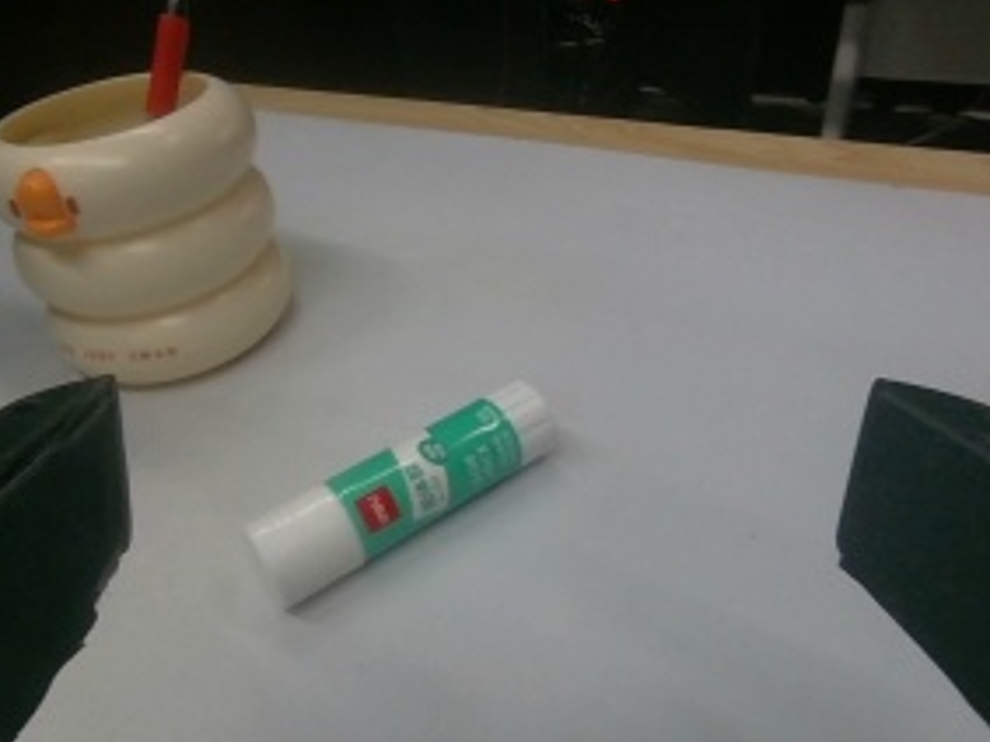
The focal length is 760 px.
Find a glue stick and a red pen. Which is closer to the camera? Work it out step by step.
Glue stick: pixel (362, 512), depth ≈ 20.7 cm
Red pen: pixel (173, 40), depth ≈ 29.1 cm
Depths: 20.7 < 29.1
Closer to the camera: glue stick
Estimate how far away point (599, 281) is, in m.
0.321
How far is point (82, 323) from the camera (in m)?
0.284
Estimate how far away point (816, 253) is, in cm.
31.6
